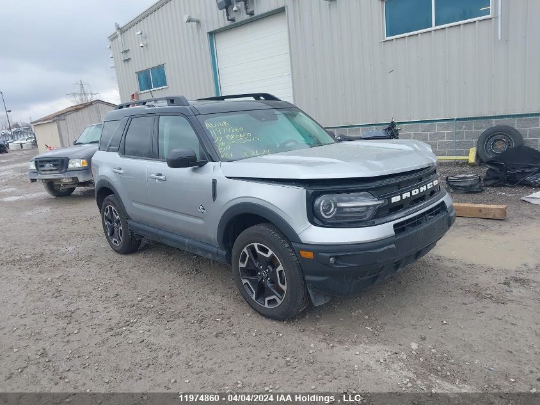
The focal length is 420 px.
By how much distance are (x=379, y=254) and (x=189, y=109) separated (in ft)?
7.98

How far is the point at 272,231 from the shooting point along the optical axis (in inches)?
134

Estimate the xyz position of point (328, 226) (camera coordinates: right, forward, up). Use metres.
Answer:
(0.43, 3.13, -0.18)

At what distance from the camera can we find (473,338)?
124 inches

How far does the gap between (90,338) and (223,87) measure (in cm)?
1213

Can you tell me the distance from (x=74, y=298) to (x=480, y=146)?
26.5 ft

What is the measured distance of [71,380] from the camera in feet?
10.0

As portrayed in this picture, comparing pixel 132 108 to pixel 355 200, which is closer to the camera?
pixel 355 200

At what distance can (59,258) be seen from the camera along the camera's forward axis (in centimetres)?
587

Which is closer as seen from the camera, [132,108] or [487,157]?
[132,108]

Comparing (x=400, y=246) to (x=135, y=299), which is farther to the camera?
(x=135, y=299)

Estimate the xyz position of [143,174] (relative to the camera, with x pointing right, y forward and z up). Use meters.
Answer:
(-1.43, 4.79, 0.32)

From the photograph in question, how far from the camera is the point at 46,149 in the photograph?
89.4ft

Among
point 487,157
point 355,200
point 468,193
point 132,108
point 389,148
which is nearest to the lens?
point 355,200

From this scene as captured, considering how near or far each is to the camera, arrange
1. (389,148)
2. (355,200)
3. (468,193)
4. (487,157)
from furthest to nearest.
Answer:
1. (487,157)
2. (468,193)
3. (389,148)
4. (355,200)

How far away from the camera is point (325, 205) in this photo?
3.14m

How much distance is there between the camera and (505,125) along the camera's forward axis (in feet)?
28.4

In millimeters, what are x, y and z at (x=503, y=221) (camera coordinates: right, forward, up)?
(3189, 5775, -263)

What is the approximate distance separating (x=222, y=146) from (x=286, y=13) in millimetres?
9227

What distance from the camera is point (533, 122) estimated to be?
8.36m

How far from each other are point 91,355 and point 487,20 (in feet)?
30.0

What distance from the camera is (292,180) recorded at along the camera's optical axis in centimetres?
326

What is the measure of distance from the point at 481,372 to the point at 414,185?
145 centimetres
